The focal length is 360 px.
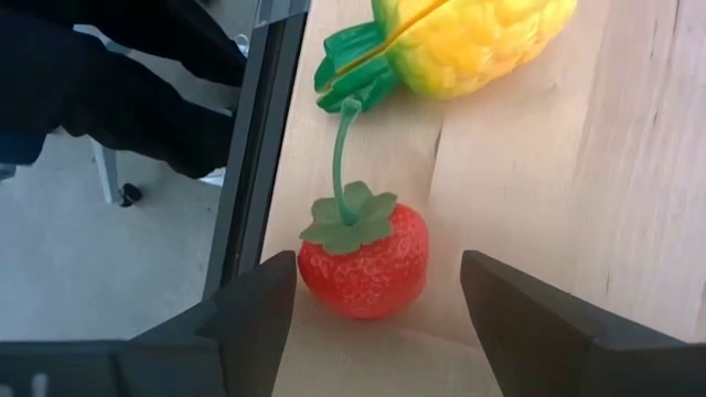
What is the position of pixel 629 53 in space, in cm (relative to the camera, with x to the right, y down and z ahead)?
(9.5, -5.0, 12.0)

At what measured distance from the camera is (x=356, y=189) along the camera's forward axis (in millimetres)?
107

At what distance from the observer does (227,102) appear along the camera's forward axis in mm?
927

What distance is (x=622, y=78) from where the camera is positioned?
0.120 m

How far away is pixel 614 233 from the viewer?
4.74 inches

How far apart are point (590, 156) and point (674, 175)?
0.088 feet

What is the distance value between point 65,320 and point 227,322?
1.342 meters

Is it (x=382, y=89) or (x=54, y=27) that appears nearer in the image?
(x=382, y=89)

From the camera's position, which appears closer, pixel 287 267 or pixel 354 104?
pixel 287 267

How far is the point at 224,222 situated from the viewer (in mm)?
138

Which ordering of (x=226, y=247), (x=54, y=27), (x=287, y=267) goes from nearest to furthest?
(x=287, y=267) < (x=226, y=247) < (x=54, y=27)

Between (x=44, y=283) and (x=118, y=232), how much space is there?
0.991ft

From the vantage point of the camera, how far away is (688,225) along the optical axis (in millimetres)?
117

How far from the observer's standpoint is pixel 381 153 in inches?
5.18

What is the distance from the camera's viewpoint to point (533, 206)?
0.407 feet

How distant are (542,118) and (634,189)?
0.038 metres

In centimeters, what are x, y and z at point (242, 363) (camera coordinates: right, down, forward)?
(-2.0, 3.0, 6.6)

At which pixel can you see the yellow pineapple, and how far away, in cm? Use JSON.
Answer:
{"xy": [474, 39], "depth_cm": 9.2}
